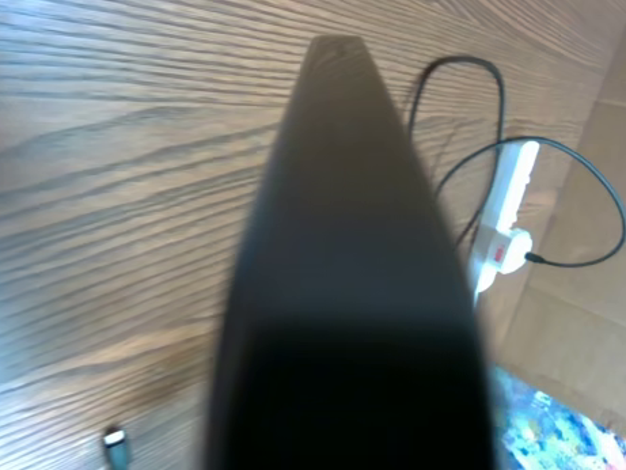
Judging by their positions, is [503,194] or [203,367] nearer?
[203,367]

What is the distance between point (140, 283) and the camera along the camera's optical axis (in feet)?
0.726

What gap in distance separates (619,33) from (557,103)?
25.8 cm

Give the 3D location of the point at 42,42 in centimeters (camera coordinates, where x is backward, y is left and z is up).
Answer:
(-15.4, 9.6, 6.8)

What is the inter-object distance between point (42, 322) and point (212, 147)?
0.370 ft

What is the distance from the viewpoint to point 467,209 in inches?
20.65

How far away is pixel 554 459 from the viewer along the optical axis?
96.7 cm

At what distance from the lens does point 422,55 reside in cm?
33.5

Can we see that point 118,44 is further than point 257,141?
No

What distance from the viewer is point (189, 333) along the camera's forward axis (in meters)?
0.260

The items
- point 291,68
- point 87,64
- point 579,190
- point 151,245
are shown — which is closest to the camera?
point 87,64

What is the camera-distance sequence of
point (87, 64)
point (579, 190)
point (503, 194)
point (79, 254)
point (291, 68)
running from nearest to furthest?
point (87, 64), point (79, 254), point (291, 68), point (503, 194), point (579, 190)

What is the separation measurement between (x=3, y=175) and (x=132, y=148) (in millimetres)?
51

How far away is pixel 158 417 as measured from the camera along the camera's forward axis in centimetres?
26.6

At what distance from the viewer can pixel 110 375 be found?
0.228m

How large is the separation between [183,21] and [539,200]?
0.733 m

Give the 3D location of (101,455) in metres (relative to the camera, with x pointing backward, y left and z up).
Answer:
(-0.242, 0.119, -0.124)

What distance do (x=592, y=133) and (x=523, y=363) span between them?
49.5 centimetres

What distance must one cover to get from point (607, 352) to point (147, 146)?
964 mm

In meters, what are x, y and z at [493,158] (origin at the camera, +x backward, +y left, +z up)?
(-0.527, -0.213, 0.091)

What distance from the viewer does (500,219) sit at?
1.839ft

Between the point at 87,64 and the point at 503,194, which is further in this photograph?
the point at 503,194

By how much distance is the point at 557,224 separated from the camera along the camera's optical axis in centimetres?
88.6
